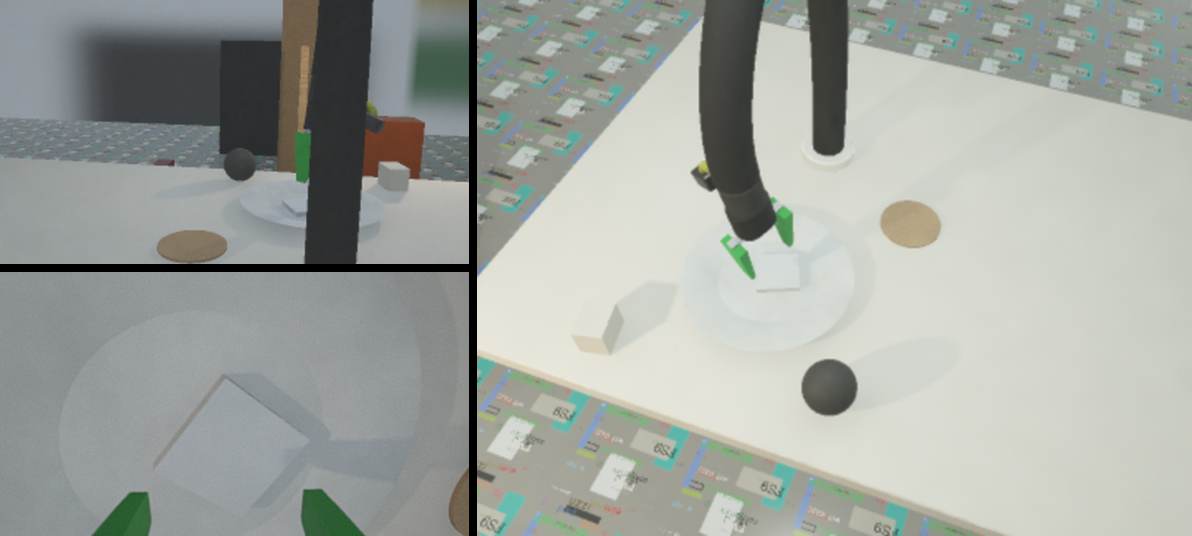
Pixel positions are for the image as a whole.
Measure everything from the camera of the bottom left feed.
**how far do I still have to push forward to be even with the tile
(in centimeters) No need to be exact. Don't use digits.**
Four centimetres

